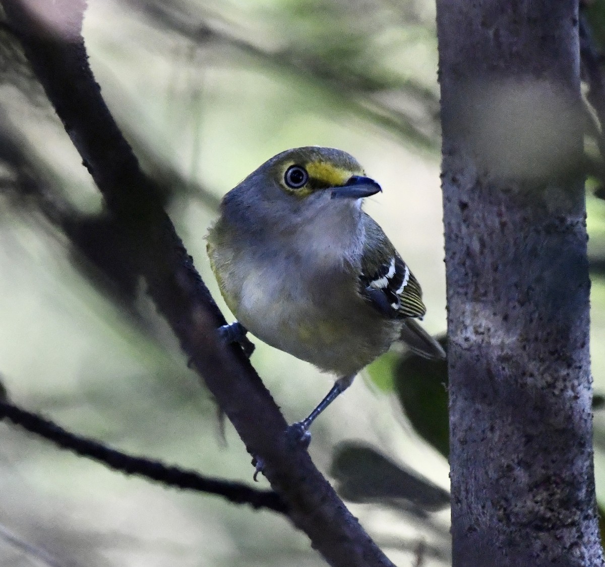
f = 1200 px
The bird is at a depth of 0.29 metres.
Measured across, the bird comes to 0.05 metres.
